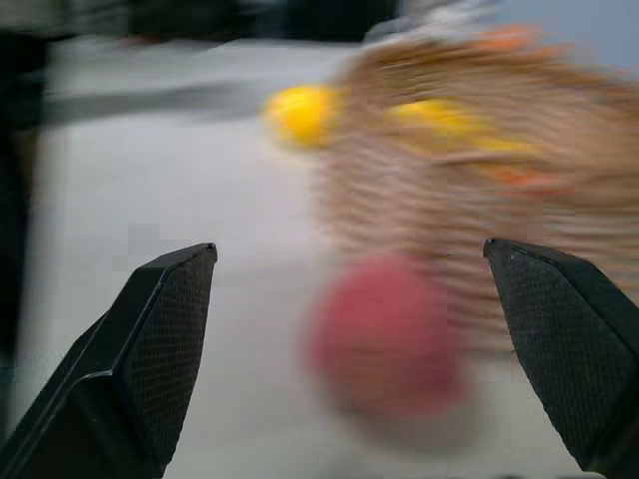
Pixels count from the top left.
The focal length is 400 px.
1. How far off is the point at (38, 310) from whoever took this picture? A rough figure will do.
The range from the camera to the point at (38, 310) is 19 centimeters.
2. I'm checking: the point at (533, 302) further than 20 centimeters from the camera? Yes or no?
no
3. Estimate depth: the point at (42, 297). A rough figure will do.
From the lens, the point at (42, 297) is about 20 centimeters away.
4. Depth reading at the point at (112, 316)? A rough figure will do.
The distance from the camera to the point at (112, 316) comes out to 6 centimeters.
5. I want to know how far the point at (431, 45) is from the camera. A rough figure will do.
The distance between the lens and the point at (431, 45) is 28 centimeters.
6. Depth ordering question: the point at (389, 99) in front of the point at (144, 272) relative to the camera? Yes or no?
no
